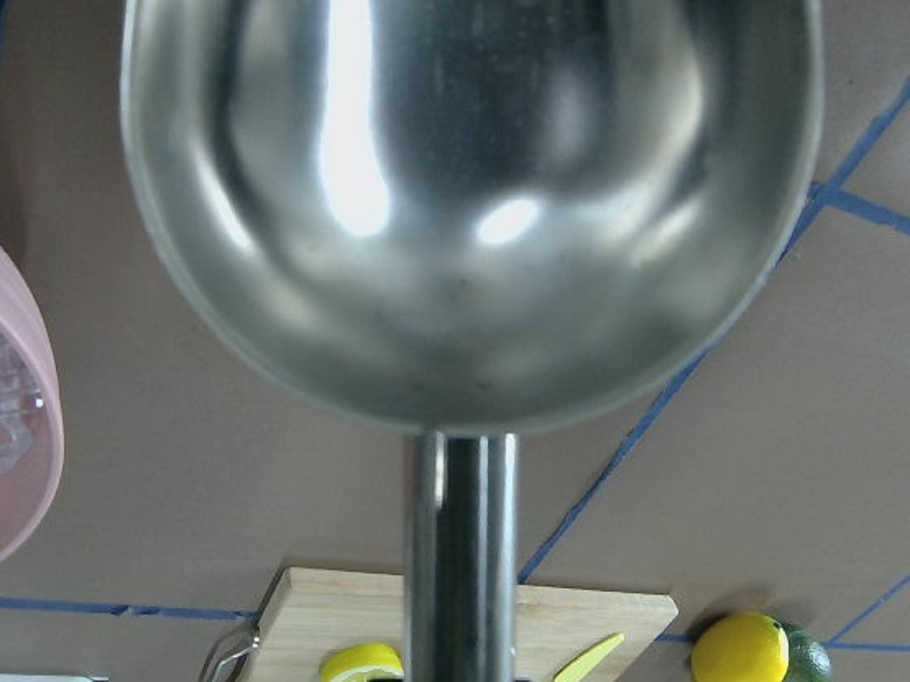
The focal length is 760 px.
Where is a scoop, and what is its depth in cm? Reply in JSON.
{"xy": [467, 175], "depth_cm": 13.4}
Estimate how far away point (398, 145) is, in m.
0.134
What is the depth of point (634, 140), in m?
0.139
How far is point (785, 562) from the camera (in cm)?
62.5
